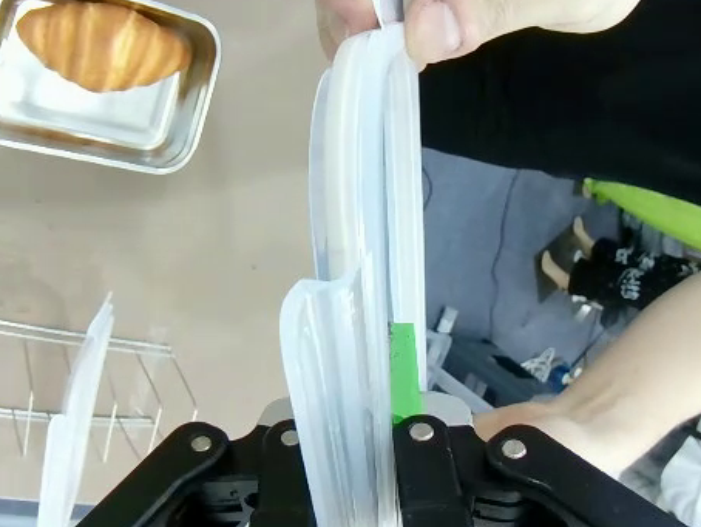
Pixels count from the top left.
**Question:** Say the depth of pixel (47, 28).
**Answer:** about 0.348 m

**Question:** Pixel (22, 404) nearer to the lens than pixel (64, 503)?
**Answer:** no

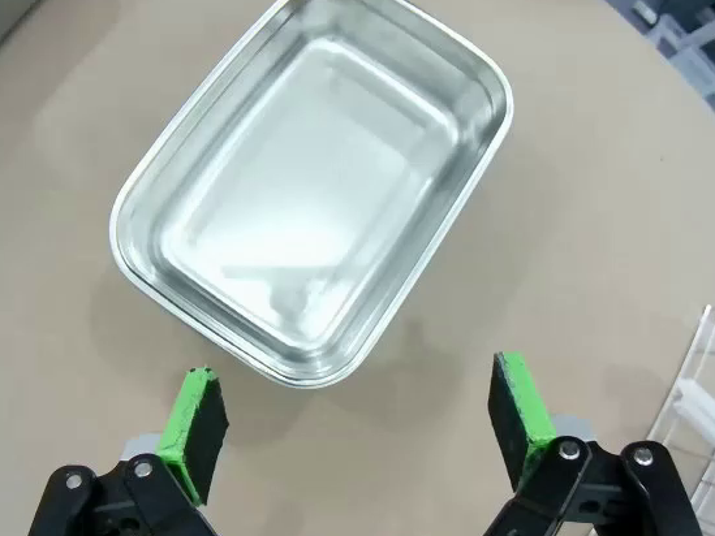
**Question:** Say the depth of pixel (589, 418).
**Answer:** about 0.272 m

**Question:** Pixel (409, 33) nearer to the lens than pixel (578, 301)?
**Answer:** yes

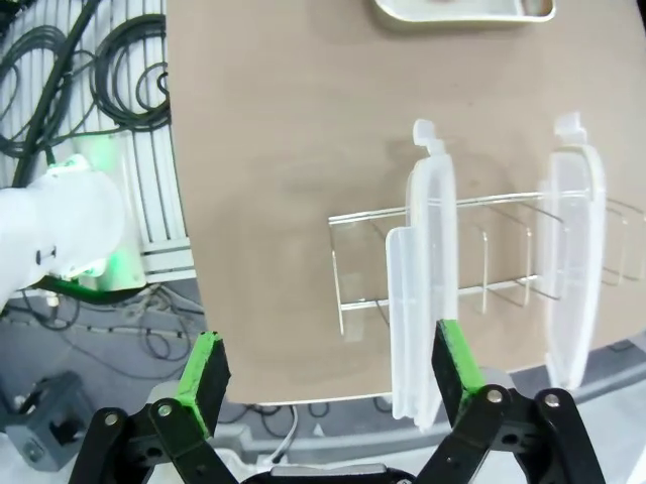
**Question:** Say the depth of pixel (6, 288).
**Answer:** about 0.273 m

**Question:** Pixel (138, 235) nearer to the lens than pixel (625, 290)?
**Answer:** no

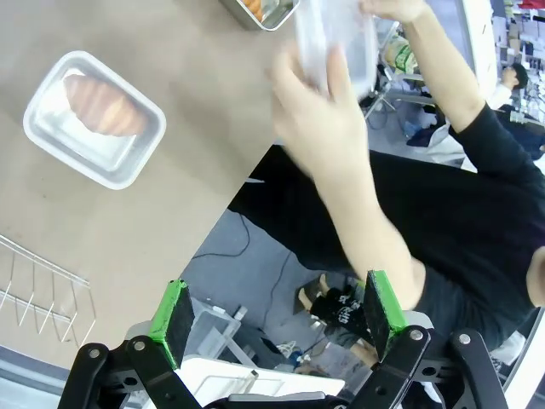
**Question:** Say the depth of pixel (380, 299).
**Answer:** about 0.112 m

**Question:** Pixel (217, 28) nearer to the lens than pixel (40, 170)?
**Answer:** no

